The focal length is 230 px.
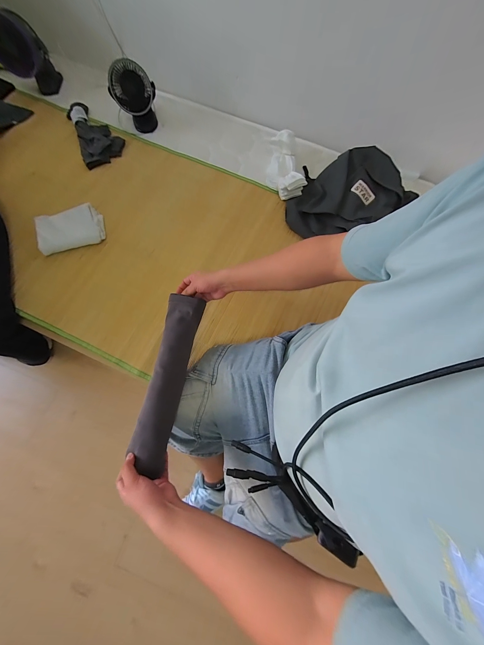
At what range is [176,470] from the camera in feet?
2.898

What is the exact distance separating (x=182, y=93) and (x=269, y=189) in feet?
1.872

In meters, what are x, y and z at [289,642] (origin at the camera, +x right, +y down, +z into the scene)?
(0.049, 0.325, 0.234)

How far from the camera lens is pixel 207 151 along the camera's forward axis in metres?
0.917

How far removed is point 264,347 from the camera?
0.528 meters

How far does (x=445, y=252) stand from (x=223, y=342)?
0.539m

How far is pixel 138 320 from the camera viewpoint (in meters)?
0.700

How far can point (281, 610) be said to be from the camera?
0.251m

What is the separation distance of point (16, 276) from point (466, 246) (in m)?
1.046

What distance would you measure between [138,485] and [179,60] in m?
1.229

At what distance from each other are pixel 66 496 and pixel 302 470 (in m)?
0.988

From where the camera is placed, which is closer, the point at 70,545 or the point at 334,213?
the point at 334,213

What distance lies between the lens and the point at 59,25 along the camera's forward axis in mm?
870

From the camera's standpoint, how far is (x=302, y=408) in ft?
1.002

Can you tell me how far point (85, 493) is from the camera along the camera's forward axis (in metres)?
0.831

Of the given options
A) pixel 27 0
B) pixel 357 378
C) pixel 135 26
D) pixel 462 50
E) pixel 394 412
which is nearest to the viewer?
pixel 394 412

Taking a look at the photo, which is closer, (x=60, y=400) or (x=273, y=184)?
(x=273, y=184)

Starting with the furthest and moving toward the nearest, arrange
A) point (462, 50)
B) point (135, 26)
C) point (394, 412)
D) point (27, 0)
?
point (27, 0) → point (135, 26) → point (462, 50) → point (394, 412)

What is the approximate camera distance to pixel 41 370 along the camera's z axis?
0.990m

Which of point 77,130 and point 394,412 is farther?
point 77,130

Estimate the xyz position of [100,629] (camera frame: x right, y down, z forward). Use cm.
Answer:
(-46.0, 100.3, 75.1)

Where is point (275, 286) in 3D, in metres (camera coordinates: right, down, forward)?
(0.068, -0.075, 0.474)

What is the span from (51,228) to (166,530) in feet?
2.813
